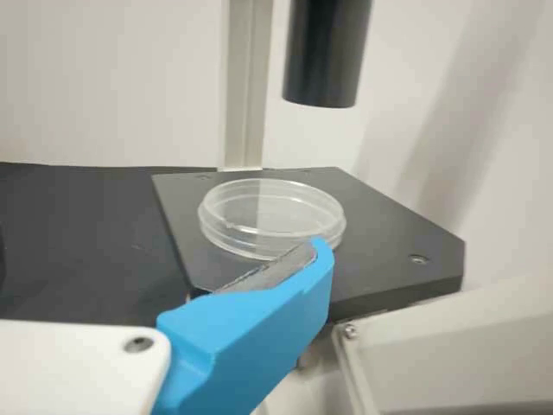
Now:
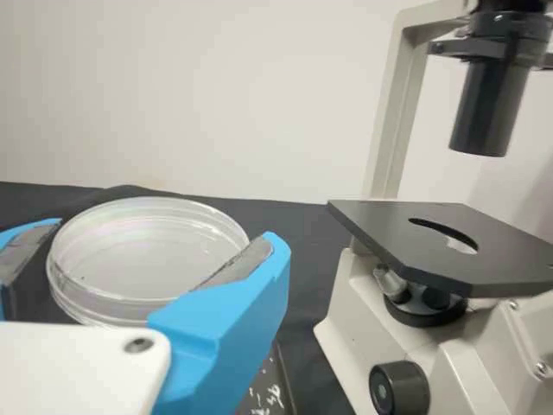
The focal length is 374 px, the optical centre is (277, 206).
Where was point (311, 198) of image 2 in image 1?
[207, 159]
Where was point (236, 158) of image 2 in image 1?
[108, 118]
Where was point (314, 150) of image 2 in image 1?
[203, 103]
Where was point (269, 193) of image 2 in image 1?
[156, 157]
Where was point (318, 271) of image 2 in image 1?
hidden
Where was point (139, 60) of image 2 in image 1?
out of view
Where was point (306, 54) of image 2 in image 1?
out of view
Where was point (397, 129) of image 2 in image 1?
[247, 74]
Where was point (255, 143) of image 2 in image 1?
[129, 98]
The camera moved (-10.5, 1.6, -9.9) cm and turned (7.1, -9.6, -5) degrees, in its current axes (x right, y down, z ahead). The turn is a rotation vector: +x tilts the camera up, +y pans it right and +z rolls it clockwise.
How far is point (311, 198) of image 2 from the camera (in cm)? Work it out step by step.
In image 1: (207, 159)
Lens distortion: small
Without the rotation = (207, 159) rotated by (-7.1, 9.6, 5) degrees = (273, 203)
Disparity in x = 273 - 311 = -38 px
Pixels from centre = 273 - 277 = -4 px
Depth = (focal length * move right - pixels from centre * move ahead) / disparity = (374 * (-10.5) - (-4) * (-9.9)) / (-38) = (-3927 - 39.6) / (-38) = -3966.6 / (-38) = 104.4 cm
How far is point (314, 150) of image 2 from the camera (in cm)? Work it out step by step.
In image 1: (203, 103)
Lens distortion: small
Without the rotation = (203, 103) rotated by (-7.1, 9.6, 5) degrees = (275, 150)
Disparity in x = 275 - 314 = -39 px
Pixels from centre = 275 - 277 = -2 px
Depth = (focal length * move right - pixels from centre * move ahead) / disparity = (374 * (-10.5) - (-2) * (-9.9)) / (-39) = (-3927 - 19.8) / (-39) = -3946.8 / (-39) = 101.2 cm
